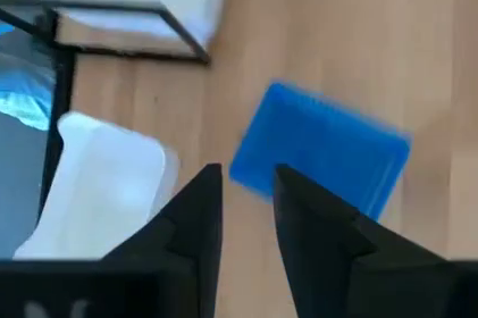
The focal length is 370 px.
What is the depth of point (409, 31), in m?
0.415
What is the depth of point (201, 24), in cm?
37.0
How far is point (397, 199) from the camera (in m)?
0.403
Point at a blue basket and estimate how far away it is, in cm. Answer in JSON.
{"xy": [344, 150], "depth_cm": 41.6}
